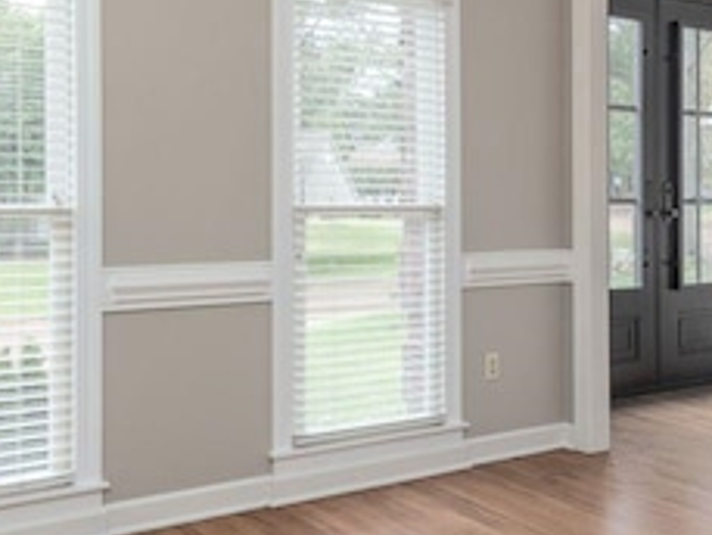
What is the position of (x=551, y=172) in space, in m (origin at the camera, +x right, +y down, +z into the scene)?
(0.98, -0.47, 4.85)

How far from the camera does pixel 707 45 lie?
21.0 feet

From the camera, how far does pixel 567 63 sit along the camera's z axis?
15.9ft

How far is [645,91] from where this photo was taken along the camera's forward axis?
19.9ft

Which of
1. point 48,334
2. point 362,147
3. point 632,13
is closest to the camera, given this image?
point 48,334

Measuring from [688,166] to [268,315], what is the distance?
11.5ft

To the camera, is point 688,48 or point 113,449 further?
point 688,48

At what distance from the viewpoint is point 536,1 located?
187 inches

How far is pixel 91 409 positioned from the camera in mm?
3632

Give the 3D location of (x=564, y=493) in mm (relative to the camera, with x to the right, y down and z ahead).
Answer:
(887, 950, 4167)

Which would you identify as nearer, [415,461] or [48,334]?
[48,334]

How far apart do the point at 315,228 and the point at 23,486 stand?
1494mm

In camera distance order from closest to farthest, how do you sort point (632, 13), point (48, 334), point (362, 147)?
point (48, 334) < point (362, 147) < point (632, 13)

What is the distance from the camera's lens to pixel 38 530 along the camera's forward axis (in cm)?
355

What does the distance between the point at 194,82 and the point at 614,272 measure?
3209 mm

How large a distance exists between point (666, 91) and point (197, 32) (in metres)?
3.53

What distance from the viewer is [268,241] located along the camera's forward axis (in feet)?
13.1

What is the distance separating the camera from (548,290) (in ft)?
15.9

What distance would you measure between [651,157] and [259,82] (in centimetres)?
311

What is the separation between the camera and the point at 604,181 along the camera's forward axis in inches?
189

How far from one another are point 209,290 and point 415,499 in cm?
122

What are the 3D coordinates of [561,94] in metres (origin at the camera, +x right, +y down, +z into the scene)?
(1.03, -0.86, 4.84)

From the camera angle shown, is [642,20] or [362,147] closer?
[362,147]
